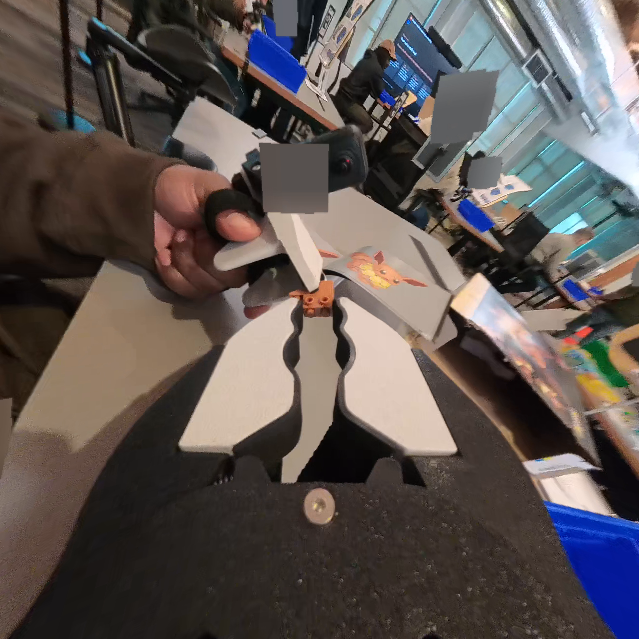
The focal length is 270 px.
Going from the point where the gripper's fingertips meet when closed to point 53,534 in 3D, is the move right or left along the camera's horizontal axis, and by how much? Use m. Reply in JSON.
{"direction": "left", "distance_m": 0.126}

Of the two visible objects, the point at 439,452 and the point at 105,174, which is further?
the point at 105,174

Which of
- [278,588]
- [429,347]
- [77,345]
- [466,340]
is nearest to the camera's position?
[278,588]

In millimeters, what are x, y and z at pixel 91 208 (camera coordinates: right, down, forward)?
(-168, -81, 197)

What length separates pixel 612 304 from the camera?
327.9 centimetres

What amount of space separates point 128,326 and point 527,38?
25.160 ft

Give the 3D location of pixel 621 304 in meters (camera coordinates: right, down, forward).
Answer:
(3.590, -0.184, 3.186)

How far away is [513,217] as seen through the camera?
164.48 inches

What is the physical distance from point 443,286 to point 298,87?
146.5cm

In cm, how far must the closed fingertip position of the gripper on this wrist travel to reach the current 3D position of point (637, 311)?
454.3

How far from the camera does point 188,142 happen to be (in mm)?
397

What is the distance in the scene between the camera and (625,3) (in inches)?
140.37

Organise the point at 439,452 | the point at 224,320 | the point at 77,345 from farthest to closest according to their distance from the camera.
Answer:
the point at 224,320 → the point at 77,345 → the point at 439,452

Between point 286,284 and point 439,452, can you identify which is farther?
point 286,284

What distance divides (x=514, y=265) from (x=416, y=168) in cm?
240.6

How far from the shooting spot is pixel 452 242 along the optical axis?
4708mm

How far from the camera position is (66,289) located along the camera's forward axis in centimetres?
29.8

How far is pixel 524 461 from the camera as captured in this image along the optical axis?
1.234 feet

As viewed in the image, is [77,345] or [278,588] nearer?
[278,588]

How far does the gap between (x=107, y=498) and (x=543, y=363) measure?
573 mm

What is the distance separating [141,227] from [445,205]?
2546mm

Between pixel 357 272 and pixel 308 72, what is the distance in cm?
257.6

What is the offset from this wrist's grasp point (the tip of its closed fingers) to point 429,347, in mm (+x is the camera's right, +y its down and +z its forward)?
(158, 49, 239)

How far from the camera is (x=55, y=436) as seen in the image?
147 mm

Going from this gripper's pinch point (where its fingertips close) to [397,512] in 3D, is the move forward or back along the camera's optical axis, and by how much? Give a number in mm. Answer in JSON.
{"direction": "back", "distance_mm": 95}

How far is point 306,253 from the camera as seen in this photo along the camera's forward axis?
146 mm

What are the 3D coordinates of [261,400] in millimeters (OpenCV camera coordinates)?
(-16, 22, 74)
